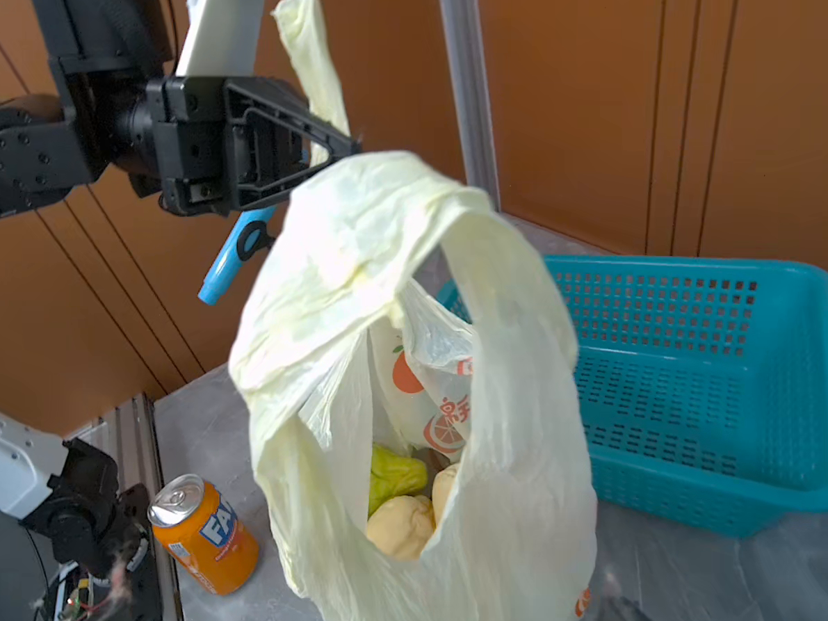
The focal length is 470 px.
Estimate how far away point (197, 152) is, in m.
0.263
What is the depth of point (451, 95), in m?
0.818
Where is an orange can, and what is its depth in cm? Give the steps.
Pixel: (199, 528)
Opposite edges: (161, 489), (248, 576)
Apparent size = √((248 − 161)² + (576 − 489)²) = 123 px
Real size ≈ 12.2 cm
Distance from the camera = focal length × real size ÷ apparent size = 470 × 12.2 ÷ 123 = 46.6 cm
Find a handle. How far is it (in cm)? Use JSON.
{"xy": [217, 278], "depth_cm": 62.8}
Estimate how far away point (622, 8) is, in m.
0.544
